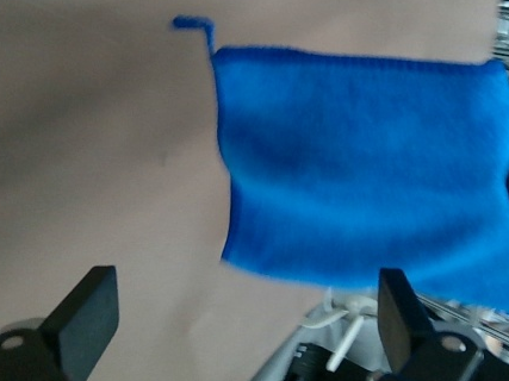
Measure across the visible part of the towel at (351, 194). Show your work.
True size ≈ 11.1 cm
Opposite edges: (337, 287), (372, 57)
Size in pixels = √((372 − 337)² + (287 − 57)²) = 233 px
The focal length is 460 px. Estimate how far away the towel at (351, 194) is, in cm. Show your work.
Distance = focal length × true size / size in pixels = 460 × 11.1 / 233 = 21.9 cm
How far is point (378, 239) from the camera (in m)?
0.216
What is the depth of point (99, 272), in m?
0.147
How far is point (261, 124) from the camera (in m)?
0.220
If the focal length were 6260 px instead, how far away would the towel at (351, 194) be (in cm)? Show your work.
Distance = focal length × true size / size in pixels = 6260 × 11.1 / 233 = 298.2 cm
